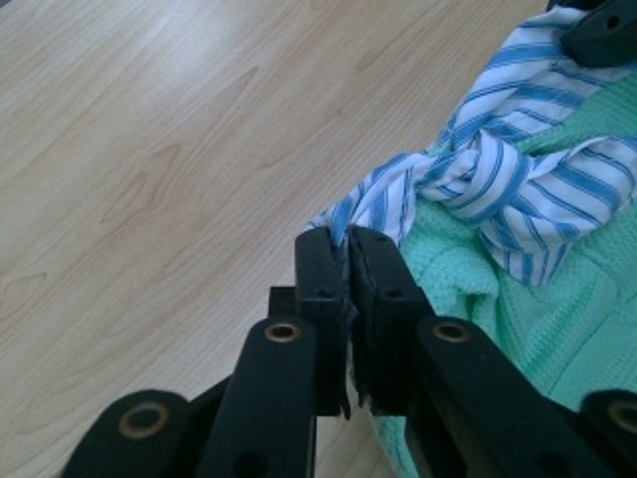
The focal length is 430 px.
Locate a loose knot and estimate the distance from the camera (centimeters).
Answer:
(470, 174), 10.0 centimeters

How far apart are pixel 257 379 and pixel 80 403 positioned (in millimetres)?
167

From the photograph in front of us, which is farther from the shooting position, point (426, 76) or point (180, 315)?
point (426, 76)

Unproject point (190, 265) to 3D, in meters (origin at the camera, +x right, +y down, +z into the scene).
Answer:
(-0.064, 0.013, 0.212)

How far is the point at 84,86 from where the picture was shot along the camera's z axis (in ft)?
0.848

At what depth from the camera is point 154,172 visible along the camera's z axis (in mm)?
234

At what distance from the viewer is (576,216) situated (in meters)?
0.104

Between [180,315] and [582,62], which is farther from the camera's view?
[180,315]

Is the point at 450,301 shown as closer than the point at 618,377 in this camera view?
Yes

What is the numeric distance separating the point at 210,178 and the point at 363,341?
17.3cm

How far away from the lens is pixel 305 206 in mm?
227

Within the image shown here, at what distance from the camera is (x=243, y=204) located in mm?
227

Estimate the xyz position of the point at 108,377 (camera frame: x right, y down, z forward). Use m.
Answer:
(-0.095, 0.063, 0.190)

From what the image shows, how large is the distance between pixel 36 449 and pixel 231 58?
23.4 centimetres

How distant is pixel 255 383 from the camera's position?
0.059 meters

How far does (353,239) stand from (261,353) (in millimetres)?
37

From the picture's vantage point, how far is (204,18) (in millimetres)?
283

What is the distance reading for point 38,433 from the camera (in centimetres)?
18.0
